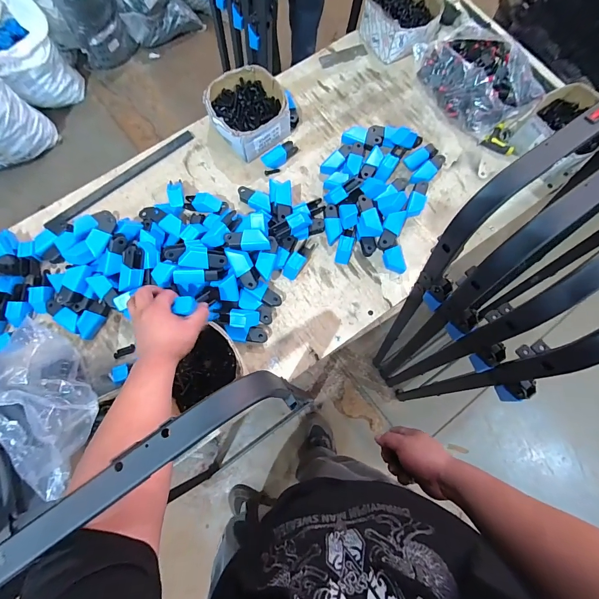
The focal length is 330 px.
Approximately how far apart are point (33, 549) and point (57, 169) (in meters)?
2.04

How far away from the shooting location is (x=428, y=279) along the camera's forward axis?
558 mm

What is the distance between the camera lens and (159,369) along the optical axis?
1.546 feet

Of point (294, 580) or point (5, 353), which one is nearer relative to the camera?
point (294, 580)

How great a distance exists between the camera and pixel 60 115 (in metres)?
1.83

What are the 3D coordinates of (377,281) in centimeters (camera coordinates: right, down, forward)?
(16.6, -3.7, 68.8)

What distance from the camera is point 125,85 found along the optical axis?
185.6cm

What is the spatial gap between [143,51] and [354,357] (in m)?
2.17

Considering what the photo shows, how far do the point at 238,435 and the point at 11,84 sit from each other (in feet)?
6.50

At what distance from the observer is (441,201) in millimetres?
734

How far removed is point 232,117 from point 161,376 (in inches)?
23.55

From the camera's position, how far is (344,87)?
82.9 centimetres

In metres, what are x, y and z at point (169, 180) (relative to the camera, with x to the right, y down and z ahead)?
(-0.295, -0.272, 0.742)

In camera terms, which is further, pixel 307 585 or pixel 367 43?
pixel 367 43

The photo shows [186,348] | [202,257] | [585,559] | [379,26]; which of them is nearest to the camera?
[585,559]

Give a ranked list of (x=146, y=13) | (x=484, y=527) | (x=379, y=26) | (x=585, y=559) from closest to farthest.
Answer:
1. (x=585, y=559)
2. (x=484, y=527)
3. (x=379, y=26)
4. (x=146, y=13)

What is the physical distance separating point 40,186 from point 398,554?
2252 millimetres

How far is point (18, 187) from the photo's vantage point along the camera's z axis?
1.75m

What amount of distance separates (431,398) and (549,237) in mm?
1142

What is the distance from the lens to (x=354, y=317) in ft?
2.18

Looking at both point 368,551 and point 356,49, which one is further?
point 356,49

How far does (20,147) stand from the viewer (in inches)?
63.37

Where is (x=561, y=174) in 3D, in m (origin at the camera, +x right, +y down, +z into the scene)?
(0.592, -0.281, 0.735)
